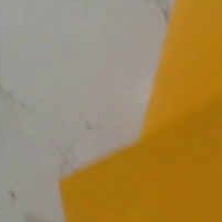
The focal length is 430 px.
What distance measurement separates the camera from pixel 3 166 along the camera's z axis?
0.19 m

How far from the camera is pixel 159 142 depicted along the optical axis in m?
0.14

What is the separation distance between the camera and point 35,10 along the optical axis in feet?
0.58

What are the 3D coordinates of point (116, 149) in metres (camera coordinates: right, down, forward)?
(0.002, 0.014, 0.152)

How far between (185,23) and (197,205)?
2.15 inches

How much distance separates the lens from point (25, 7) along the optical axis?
0.18 meters

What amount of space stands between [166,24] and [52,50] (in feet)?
0.17

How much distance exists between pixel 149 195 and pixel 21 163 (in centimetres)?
7.0

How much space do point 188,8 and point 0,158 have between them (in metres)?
0.11

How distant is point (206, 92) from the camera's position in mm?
125

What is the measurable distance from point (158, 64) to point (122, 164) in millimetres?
36

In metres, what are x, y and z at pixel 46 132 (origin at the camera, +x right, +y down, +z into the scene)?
(-0.026, 0.009, 0.174)

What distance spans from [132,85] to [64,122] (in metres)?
0.04

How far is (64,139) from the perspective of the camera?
0.17 metres

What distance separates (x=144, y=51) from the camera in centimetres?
14.4

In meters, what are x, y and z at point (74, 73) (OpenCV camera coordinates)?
(-0.014, -0.014, 0.164)

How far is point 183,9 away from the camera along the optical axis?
0.435ft

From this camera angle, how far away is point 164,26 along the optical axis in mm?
139
